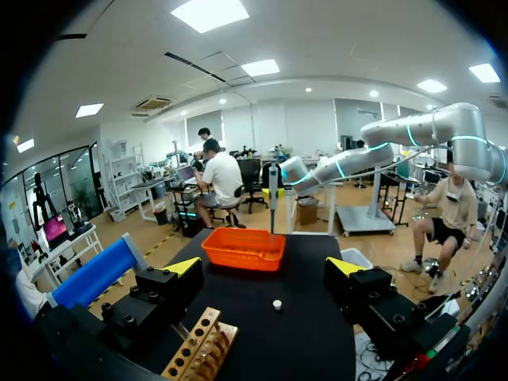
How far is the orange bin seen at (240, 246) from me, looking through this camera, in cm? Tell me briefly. Looking through the camera, the orange bin seen at (240, 246) is about 70.2 centimetres away.
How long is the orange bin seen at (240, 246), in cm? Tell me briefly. Taking its longest dimension, the orange bin seen at (240, 246) measures about 32.0 centimetres.
